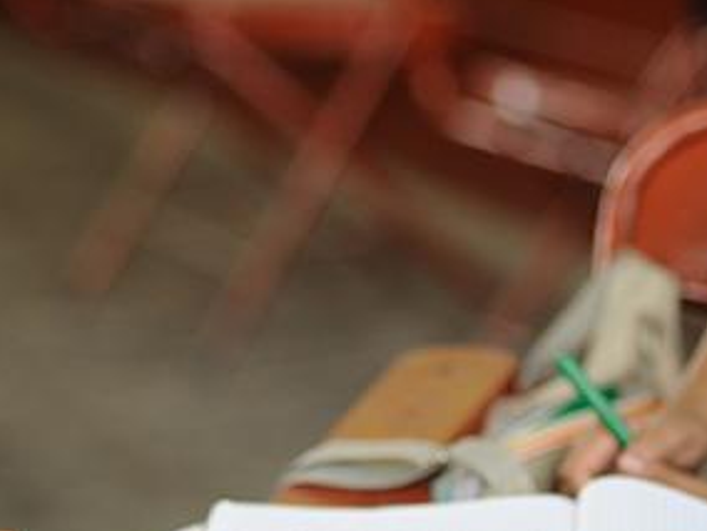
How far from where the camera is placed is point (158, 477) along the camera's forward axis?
3.31 meters

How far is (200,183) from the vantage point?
4.63m

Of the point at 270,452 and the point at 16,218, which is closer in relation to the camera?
the point at 270,452

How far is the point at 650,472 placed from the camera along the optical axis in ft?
5.50

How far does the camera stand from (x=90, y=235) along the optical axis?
14.3 feet

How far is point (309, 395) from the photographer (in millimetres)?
3597

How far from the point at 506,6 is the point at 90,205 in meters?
1.03

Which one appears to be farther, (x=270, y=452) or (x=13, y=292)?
(x=13, y=292)

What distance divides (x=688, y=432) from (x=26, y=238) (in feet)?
9.05

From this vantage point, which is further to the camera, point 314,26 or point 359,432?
point 314,26

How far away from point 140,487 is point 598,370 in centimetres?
154

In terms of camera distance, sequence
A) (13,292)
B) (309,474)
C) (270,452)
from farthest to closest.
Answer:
(13,292) > (270,452) > (309,474)

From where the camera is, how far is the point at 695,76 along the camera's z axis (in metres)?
2.90

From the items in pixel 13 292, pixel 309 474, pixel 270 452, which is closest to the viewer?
pixel 309 474

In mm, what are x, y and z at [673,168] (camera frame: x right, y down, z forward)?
(310, -94, 2070)

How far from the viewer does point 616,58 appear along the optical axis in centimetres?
384

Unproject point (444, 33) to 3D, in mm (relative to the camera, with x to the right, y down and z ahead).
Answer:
(154, -393, 3627)

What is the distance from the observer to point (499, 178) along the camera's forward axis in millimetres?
4181

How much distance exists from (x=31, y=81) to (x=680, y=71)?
2.52 m

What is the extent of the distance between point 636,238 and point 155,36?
5.35ft

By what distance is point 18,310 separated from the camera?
13.1 feet

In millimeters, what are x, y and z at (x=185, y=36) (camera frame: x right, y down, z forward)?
(-276, -376, 3517)

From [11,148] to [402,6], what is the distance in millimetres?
1648
